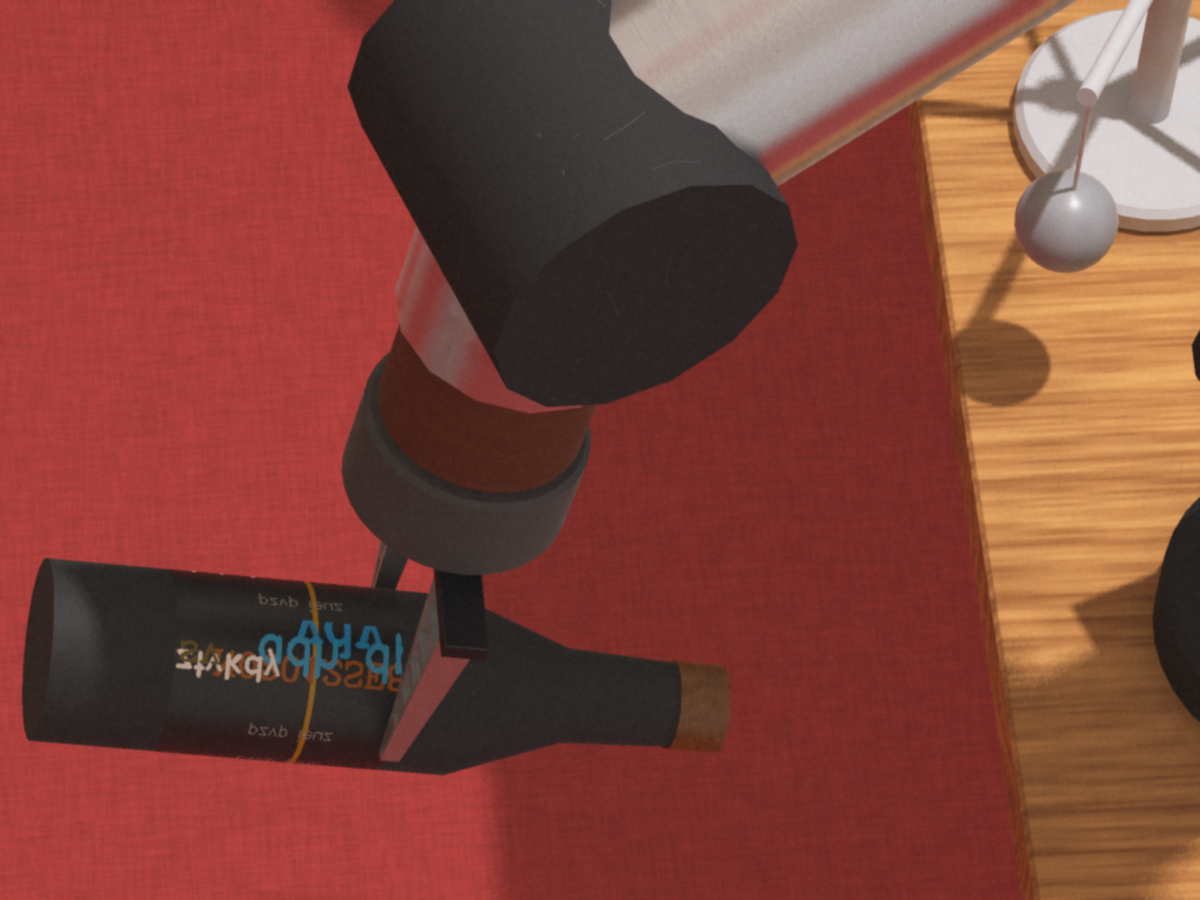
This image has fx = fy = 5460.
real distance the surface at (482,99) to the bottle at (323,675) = 0.26 m
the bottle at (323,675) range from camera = 1.77 m
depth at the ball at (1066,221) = 2.07 m
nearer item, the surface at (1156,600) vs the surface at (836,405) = the surface at (1156,600)
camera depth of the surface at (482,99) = 1.58 m
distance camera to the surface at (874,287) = 3.09 m
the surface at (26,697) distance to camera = 1.79 m
